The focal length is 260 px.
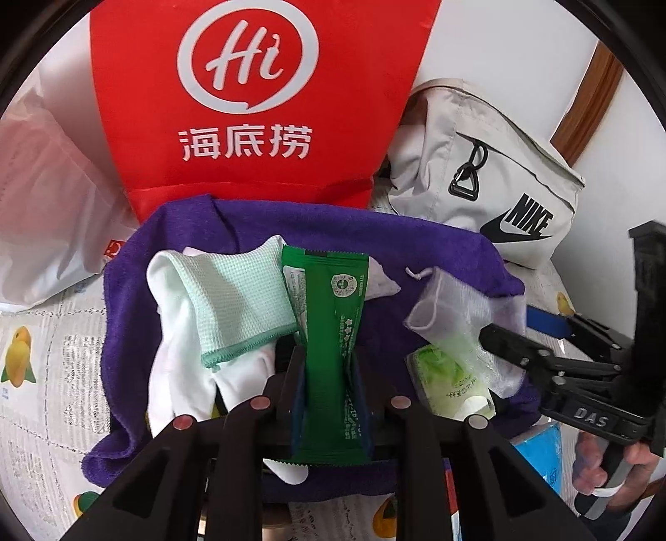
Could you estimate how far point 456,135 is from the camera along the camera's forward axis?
0.652 feet

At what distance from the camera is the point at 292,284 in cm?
13.9

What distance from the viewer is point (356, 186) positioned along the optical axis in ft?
0.673

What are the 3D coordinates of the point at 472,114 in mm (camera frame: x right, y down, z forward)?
(143, -174, 181)

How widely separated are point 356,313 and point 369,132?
13.1 cm

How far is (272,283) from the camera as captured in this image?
0.428 ft

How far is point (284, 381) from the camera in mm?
92

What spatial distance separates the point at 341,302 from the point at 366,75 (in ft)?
0.477

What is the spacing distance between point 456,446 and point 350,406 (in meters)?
0.051

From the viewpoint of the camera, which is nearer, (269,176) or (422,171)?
(269,176)

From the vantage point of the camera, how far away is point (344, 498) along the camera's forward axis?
12.9 centimetres

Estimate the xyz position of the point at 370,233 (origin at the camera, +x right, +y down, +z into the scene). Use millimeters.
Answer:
(37, -50, 226)

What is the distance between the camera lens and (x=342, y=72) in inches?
4.57

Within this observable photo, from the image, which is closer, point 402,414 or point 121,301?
point 402,414

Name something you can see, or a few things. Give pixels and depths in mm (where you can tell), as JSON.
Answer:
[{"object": "white plastic bag", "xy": [42, 187]}, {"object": "red Haidilao bag", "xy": [250, 104], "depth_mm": 127}, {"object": "mint cloth", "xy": [237, 300], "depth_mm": 120}, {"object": "white cloth", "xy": [179, 375], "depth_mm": 101}, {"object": "green sachet", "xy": [333, 333], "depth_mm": 119}, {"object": "purple towel", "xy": [416, 250], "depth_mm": 241}]

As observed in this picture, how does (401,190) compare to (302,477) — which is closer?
(302,477)

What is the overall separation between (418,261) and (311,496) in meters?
0.219

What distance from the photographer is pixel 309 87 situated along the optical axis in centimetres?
12.3
